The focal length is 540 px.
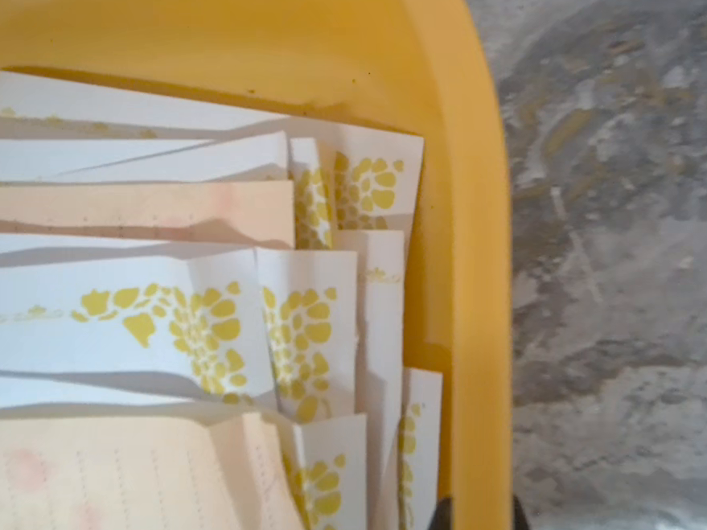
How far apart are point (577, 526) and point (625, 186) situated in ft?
0.233

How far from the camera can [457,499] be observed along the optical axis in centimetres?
6.7

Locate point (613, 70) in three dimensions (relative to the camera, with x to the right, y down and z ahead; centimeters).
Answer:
(5.7, -4.1, 10.8)

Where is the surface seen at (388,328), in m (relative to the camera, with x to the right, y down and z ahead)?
(0.008, 0.012, 0.111)

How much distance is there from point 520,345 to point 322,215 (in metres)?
0.050

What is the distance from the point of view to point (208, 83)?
0.404 ft

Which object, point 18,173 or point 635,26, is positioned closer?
point 635,26

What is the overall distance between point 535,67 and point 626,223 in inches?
1.53

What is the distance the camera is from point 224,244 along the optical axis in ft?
0.381

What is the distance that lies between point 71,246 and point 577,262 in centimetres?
10.5

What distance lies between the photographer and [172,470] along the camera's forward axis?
0.120m

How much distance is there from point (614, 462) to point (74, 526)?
0.109 meters

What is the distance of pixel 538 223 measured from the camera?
0.115m

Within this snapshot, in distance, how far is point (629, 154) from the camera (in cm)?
10.8

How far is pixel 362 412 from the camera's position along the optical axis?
11.6cm

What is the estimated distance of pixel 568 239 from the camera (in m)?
0.113

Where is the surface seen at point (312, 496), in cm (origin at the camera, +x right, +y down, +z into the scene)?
(-0.7, 4.2, 11.5)

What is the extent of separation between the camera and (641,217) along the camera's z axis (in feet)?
0.353

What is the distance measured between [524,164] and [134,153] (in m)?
0.082
